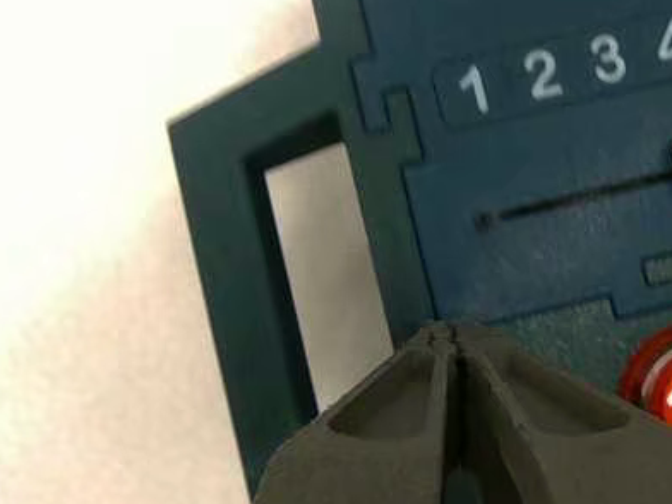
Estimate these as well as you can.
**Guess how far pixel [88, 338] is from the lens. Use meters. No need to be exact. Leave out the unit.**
0.25

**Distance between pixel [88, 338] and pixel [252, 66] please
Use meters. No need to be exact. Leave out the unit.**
0.10

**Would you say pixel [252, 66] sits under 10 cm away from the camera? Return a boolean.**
false

